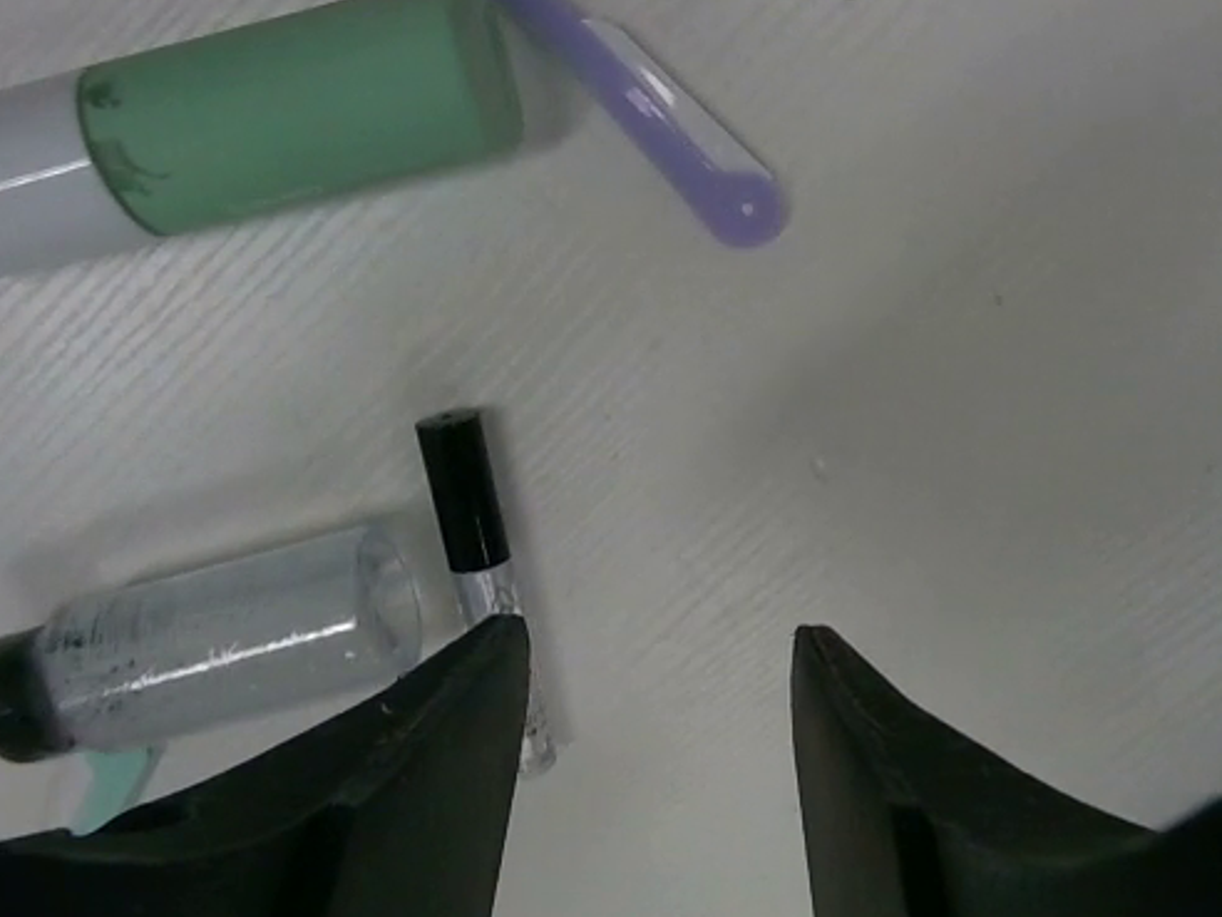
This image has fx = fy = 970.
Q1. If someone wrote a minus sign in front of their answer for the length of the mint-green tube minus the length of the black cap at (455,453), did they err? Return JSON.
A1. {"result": "yes"}

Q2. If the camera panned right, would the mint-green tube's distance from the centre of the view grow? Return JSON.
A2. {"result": "yes"}

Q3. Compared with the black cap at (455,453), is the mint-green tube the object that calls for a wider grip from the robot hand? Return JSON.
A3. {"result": "yes"}

